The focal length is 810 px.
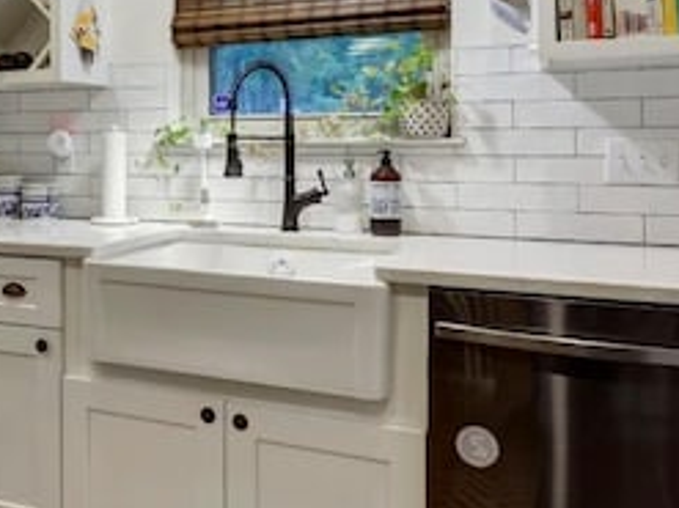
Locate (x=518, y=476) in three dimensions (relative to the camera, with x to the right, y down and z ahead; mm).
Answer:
(338, 443, 1858)

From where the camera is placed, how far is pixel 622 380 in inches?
70.0

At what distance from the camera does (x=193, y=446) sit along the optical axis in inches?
80.8

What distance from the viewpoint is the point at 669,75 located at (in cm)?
231

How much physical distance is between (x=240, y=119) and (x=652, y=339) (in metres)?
1.39

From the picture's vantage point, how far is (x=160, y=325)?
201cm

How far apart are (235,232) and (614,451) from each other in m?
1.21

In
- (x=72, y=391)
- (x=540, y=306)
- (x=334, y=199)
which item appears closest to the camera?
(x=540, y=306)

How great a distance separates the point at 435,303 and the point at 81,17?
151cm

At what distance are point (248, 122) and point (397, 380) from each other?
42.3 inches

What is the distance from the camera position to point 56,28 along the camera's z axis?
2423 mm

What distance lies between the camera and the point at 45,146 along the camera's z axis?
278cm

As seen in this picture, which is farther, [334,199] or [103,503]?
[334,199]

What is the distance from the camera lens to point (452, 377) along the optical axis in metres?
1.87

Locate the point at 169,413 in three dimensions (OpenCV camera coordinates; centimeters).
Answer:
(-44, 40, 206)

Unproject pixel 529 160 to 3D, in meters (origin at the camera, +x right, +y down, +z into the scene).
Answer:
(0.50, -0.27, 2.42)

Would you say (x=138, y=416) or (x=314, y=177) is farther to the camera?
(x=314, y=177)

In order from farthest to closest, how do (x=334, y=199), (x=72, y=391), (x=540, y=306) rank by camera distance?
(x=334, y=199) → (x=72, y=391) → (x=540, y=306)

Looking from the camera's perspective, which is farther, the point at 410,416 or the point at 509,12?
the point at 509,12

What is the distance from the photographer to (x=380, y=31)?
97.9 inches

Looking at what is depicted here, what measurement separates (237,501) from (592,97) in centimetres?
141

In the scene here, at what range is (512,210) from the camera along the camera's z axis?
2.45 m

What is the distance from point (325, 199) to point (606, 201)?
0.76 meters
